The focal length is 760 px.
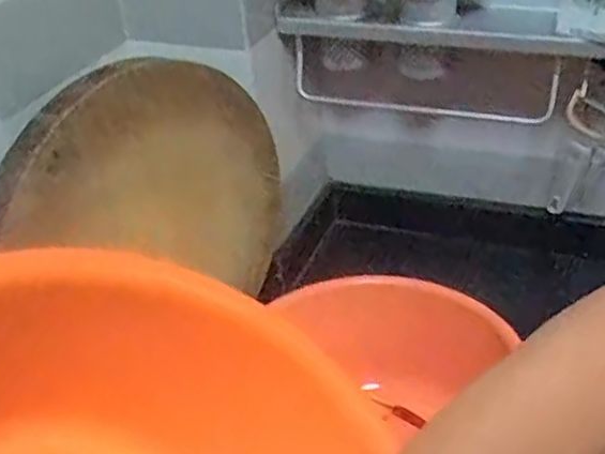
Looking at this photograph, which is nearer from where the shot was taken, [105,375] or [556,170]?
[105,375]

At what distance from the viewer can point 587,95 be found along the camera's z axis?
82.1cm

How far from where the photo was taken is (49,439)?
0.449 meters

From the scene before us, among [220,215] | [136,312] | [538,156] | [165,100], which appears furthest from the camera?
[538,156]

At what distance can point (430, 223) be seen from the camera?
3.602ft

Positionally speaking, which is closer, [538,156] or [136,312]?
[136,312]

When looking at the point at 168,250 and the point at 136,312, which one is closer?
the point at 136,312

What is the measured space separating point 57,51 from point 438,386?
580mm

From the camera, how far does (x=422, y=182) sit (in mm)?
1137

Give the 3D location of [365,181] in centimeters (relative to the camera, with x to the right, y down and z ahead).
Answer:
(9.6, -6.9, 115.4)

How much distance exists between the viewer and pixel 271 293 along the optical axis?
1022 millimetres

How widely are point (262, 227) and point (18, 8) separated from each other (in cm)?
37.3

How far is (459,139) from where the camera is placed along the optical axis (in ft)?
3.438

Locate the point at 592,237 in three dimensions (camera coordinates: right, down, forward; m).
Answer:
(0.400, 0.014, 1.033)

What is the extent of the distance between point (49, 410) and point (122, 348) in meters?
0.055

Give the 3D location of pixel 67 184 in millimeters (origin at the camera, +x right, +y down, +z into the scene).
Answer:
(-203, -37, 670)

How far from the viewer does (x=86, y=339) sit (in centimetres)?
43.2

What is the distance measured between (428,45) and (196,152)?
0.293m

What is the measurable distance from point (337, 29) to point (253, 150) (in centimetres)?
17.5

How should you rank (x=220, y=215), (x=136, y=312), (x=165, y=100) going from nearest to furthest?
(x=136, y=312)
(x=165, y=100)
(x=220, y=215)

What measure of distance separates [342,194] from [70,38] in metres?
0.413

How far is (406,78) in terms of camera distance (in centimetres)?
92.3

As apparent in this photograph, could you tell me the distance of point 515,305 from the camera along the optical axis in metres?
1.137
